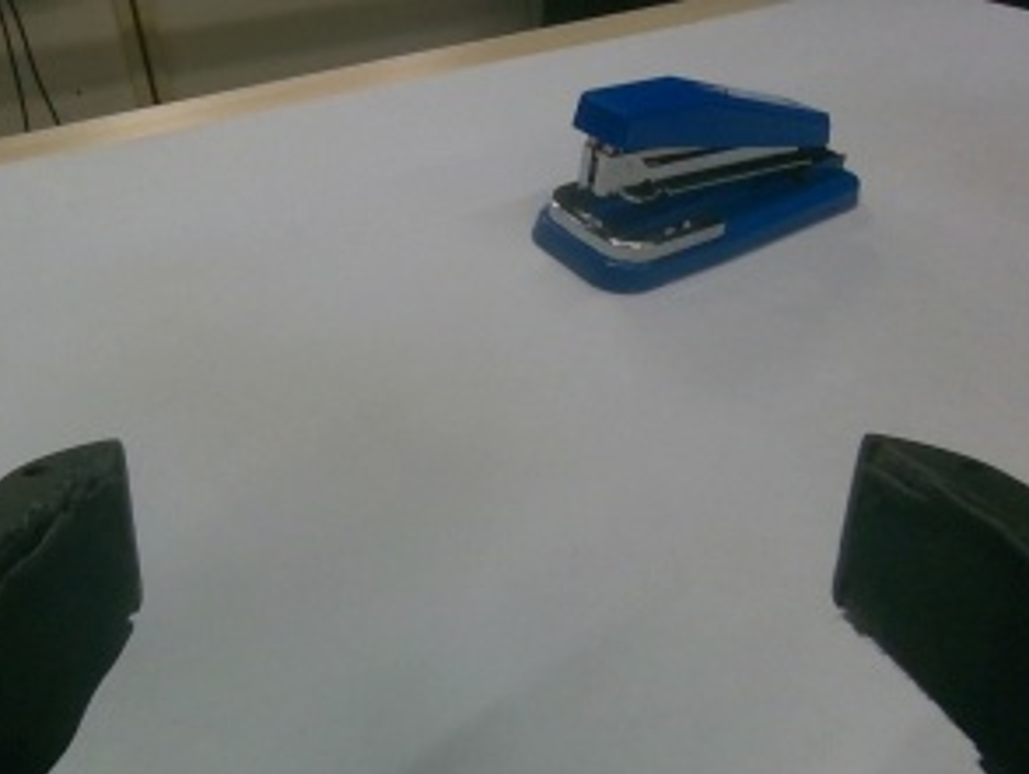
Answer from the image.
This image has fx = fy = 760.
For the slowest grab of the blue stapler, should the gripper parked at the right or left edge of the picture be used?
left

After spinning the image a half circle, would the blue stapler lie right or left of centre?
left

